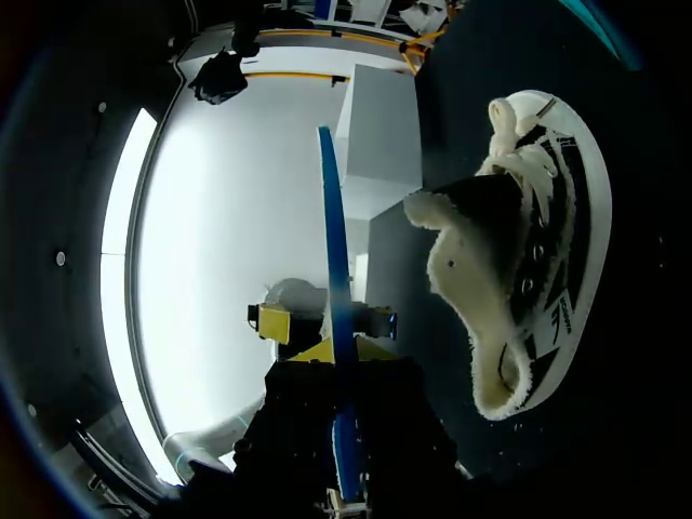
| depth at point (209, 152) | 1.4 metres |
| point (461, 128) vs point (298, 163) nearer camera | point (461, 128) |
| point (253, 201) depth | 1.5 metres |
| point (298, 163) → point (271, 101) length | 0.7 metres |
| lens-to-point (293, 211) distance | 1.5 metres |
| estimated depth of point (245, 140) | 1.5 metres |
